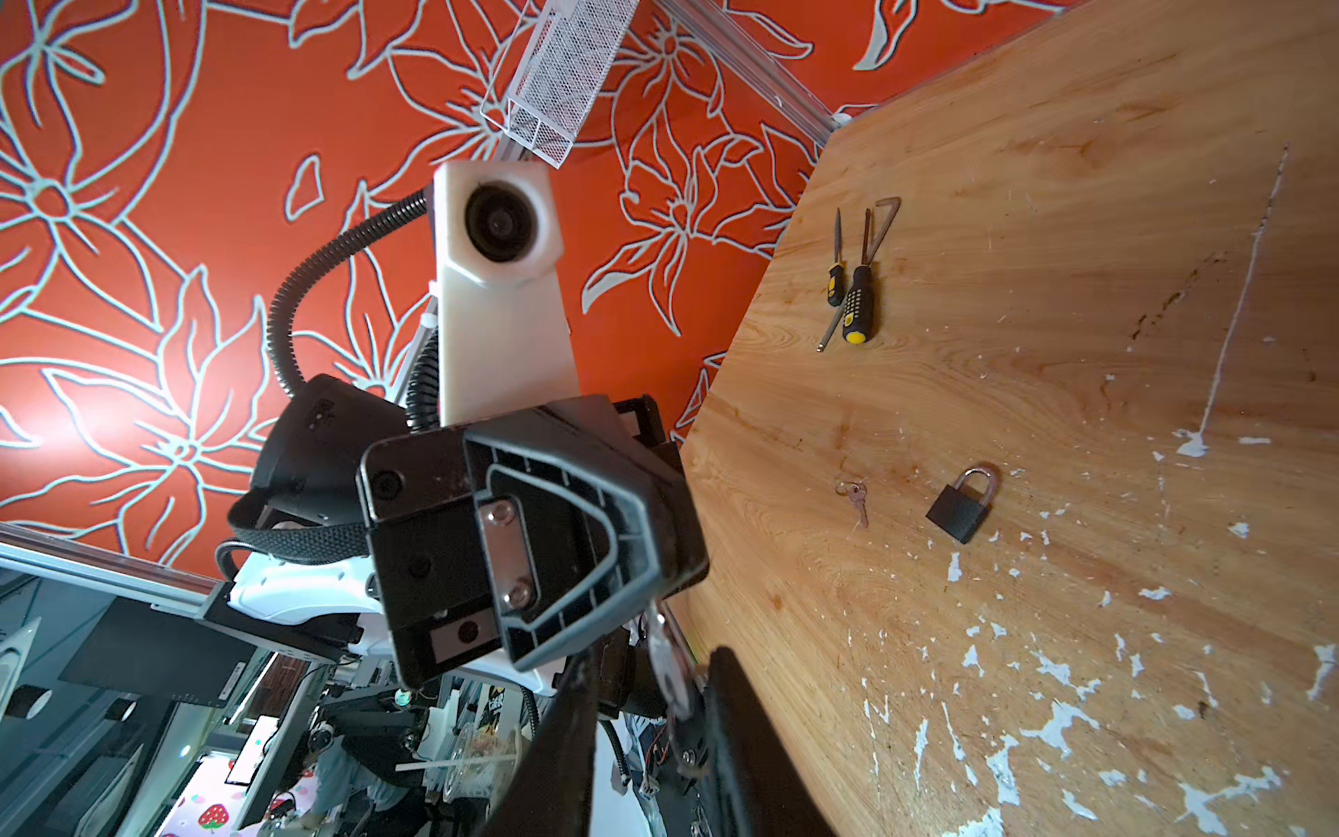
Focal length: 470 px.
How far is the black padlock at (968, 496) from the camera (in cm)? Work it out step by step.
Actual span ≈ 5.4 cm
Opposite edges: (944, 531), (990, 466)
Apparent span = √((990 − 944)² + (531 − 466)²) = 80 px
Depth = focal length × actual span ÷ apparent span = 470 × 5.4 ÷ 80 = 31.7 cm
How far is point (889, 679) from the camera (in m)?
0.340
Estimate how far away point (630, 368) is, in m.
0.797
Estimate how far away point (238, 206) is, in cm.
60.1
